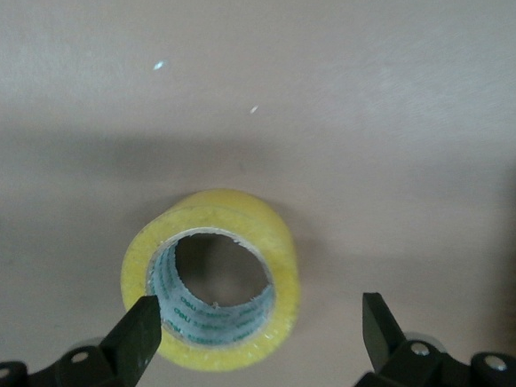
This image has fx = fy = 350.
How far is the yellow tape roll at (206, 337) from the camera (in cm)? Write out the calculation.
Real size ≈ 10.2 cm
Opposite edges: (166, 212), (269, 353)
Size in pixels = √((269 − 166)² + (353 − 212)²) = 175 px
Distance from the camera = focal length × real size / size in pixels = 350 × 10.2 / 175 = 20.4 cm
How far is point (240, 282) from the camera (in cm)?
24.6
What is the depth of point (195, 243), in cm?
24.2
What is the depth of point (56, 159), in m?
0.235
